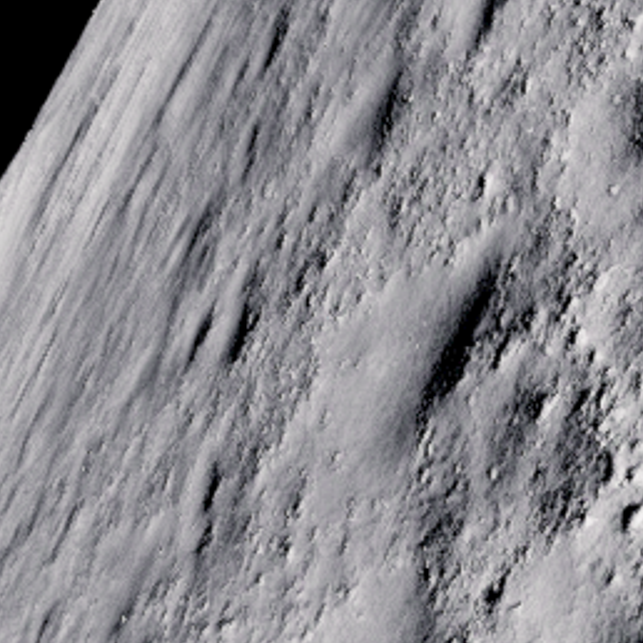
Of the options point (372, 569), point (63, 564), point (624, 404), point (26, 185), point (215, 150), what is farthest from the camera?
point (26, 185)

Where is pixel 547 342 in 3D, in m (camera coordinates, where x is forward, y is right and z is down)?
(3.43, 0.98, 0.10)

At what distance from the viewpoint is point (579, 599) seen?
109 inches

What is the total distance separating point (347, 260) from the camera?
18.1 ft

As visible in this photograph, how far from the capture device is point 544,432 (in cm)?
323

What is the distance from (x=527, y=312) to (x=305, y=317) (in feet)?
7.86

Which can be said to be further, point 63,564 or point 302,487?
point 63,564

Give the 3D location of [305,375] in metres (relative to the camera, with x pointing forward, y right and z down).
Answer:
(5.41, -0.10, 0.38)

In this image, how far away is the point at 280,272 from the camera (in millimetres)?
6545

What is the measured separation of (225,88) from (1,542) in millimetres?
7905

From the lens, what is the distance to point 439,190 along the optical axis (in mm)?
4757

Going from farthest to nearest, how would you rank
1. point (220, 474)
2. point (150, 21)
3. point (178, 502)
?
point (150, 21) → point (178, 502) → point (220, 474)

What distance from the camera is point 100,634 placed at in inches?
279

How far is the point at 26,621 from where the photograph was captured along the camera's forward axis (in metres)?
9.53

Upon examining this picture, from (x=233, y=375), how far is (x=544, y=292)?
3555 millimetres

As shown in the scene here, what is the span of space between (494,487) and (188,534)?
3.46 meters

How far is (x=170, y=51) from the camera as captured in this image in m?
16.9

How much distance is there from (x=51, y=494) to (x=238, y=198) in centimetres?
521

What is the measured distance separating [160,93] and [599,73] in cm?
1317

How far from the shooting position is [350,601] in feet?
13.0

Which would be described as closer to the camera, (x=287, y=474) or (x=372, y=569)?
(x=372, y=569)

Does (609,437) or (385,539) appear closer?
(609,437)

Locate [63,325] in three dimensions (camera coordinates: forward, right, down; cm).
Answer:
(1522, -483, 12)
